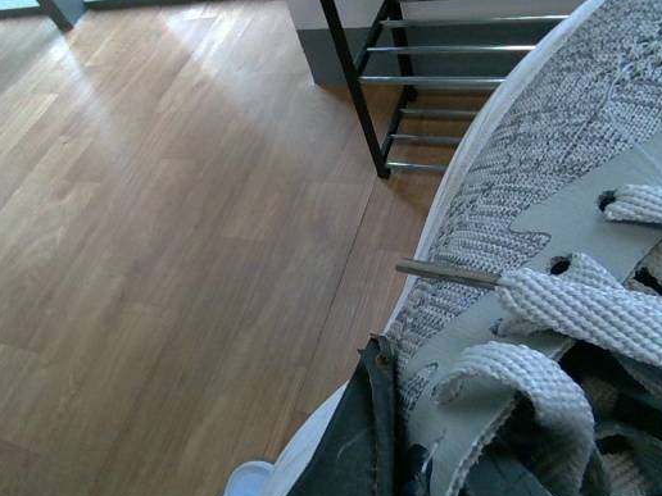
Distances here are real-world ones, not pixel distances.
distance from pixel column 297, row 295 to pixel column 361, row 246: 0.114 m
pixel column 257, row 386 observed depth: 0.652 m
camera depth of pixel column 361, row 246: 0.733 m
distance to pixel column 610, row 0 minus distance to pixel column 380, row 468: 0.047 m
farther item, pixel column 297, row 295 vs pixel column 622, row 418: pixel column 297, row 295
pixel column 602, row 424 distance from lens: 0.081 m
